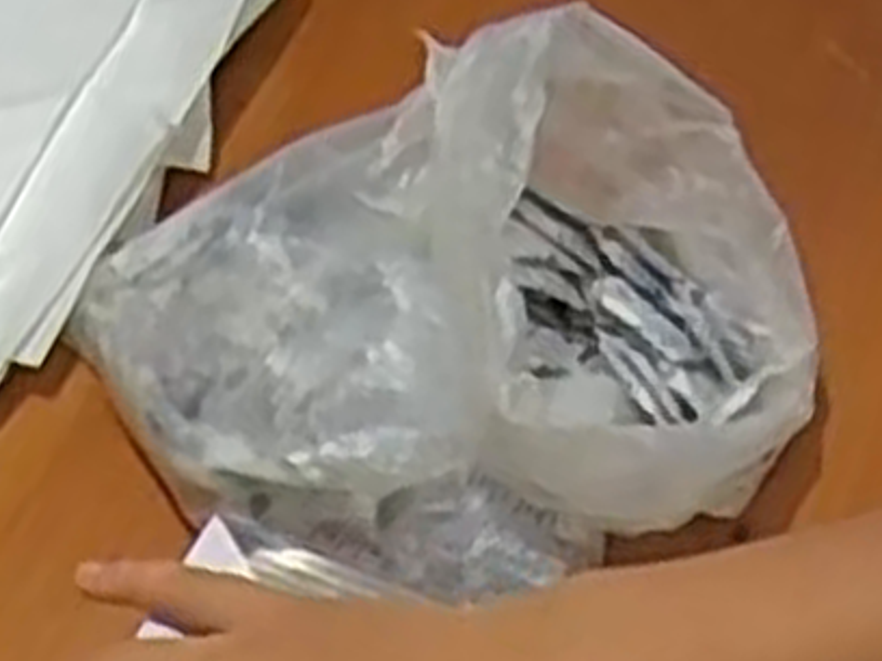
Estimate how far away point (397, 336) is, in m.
0.495
